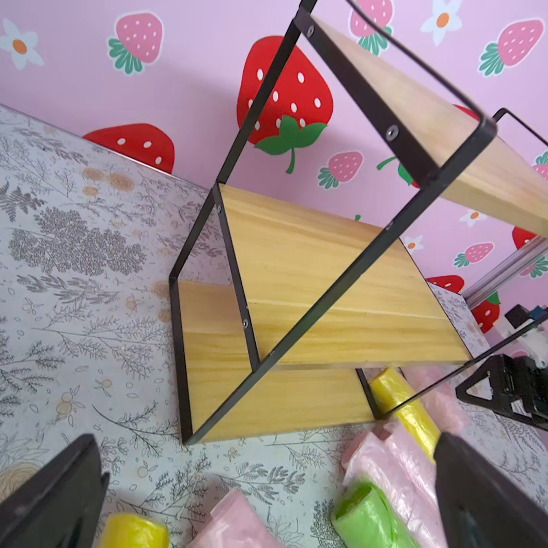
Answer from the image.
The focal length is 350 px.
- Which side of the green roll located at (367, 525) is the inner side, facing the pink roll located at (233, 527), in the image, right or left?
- left
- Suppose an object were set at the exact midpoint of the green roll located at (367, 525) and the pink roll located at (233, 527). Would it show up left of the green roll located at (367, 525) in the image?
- yes
